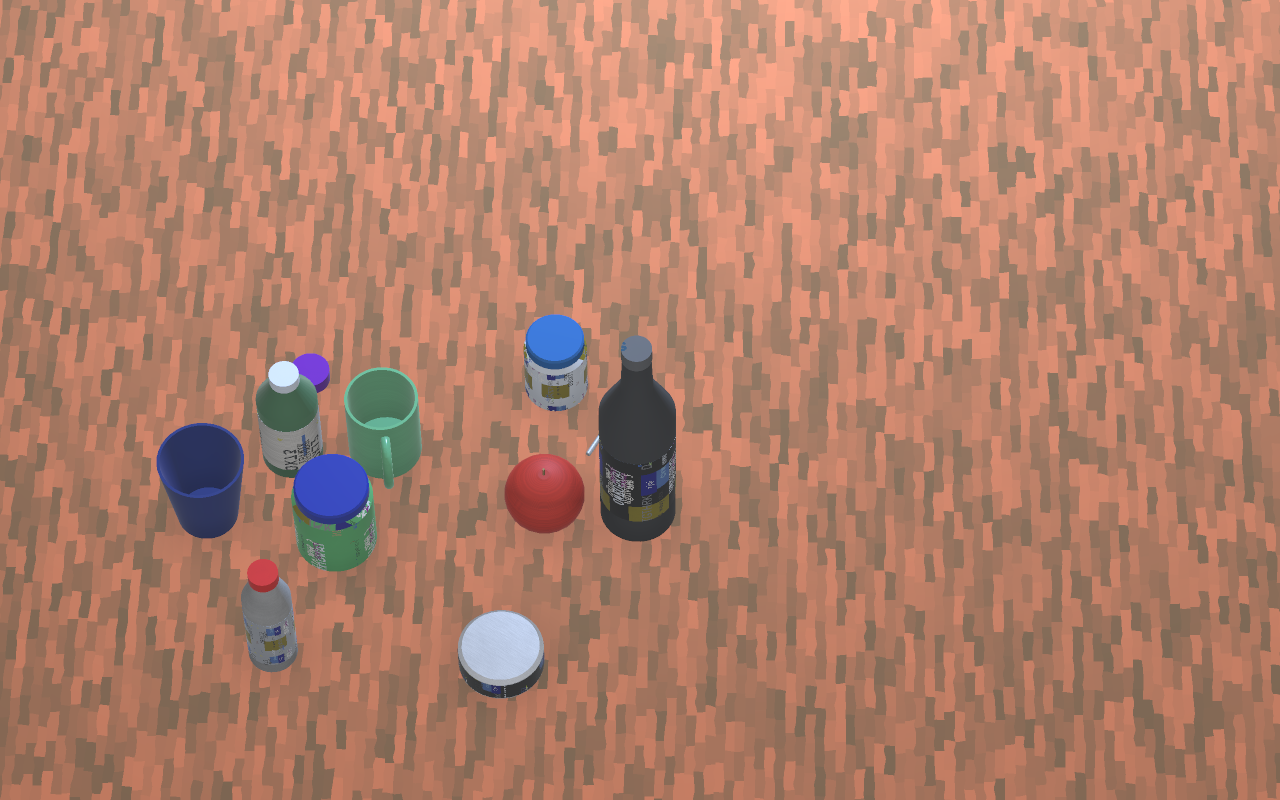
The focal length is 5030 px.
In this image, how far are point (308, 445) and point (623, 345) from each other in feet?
1.335

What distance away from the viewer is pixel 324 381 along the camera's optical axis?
5145 millimetres

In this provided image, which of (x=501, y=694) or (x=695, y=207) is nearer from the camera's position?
(x=501, y=694)

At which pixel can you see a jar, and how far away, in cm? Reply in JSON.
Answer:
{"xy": [333, 513], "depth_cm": 495.4}

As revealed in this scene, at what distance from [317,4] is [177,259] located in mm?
355

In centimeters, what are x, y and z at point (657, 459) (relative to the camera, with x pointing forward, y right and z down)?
(493.4, 1.7, 5.8)

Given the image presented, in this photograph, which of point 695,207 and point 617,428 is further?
point 695,207

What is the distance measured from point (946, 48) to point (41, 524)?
1.101 m

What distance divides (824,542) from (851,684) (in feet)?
0.539

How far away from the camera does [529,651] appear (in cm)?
495.2

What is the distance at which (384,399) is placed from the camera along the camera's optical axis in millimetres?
5104

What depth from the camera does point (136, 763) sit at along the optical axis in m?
4.928

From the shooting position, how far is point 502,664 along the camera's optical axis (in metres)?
4.945

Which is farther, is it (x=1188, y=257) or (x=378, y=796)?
(x=1188, y=257)

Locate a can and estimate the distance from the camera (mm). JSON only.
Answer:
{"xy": [501, 654], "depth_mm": 4951}

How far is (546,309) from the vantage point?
5207 millimetres

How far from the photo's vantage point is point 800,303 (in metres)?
5.209

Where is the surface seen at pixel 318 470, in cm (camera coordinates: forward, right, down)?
(498.0, -31.8, 7.0)

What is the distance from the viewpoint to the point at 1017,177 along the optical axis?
5292 mm
